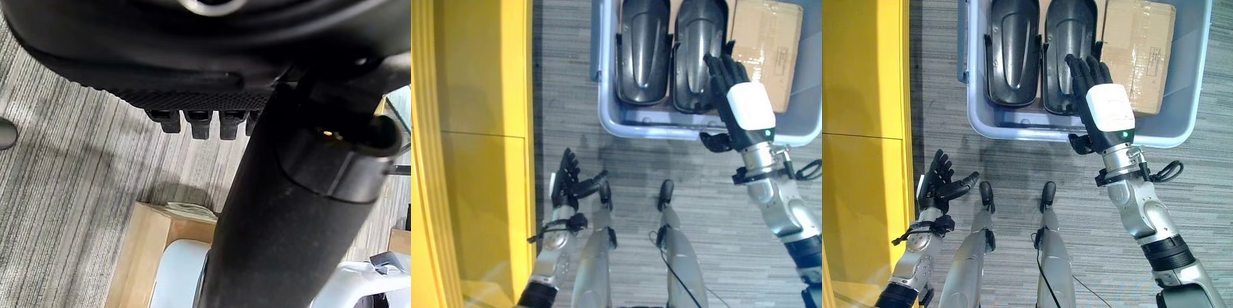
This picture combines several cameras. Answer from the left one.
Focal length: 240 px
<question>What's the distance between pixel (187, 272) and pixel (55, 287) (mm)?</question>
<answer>303 mm or so.</answer>
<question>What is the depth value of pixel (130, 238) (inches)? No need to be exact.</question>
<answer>Depth: 22 in.</answer>
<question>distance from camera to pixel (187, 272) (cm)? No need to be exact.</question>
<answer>It's 40 cm away.</answer>
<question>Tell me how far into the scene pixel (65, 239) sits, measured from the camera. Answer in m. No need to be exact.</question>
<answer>The camera is 0.51 m from pixel (65, 239).</answer>
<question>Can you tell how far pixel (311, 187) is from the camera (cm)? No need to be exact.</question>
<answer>7 cm from the camera.</answer>
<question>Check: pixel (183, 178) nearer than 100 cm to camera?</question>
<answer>Yes.</answer>
